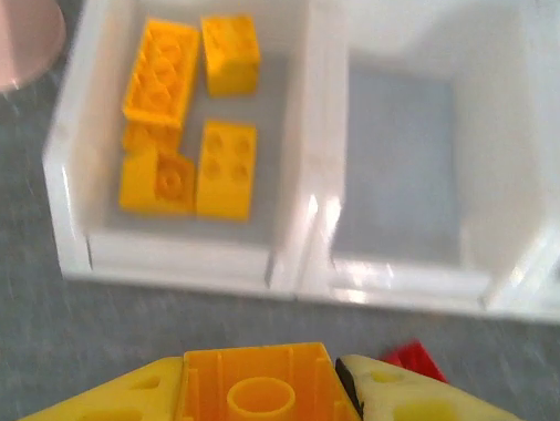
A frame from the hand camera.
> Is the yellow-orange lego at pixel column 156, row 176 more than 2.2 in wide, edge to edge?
No
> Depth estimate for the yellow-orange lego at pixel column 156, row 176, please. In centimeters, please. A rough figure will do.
Around 24 cm.
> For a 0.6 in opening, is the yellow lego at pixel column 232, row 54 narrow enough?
No
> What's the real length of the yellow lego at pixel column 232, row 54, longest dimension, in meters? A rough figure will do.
It's about 0.05 m long.
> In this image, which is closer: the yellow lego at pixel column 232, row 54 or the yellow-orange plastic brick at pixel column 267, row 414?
the yellow-orange plastic brick
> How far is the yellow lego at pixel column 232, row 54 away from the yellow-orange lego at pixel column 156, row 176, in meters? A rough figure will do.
It's about 0.08 m.
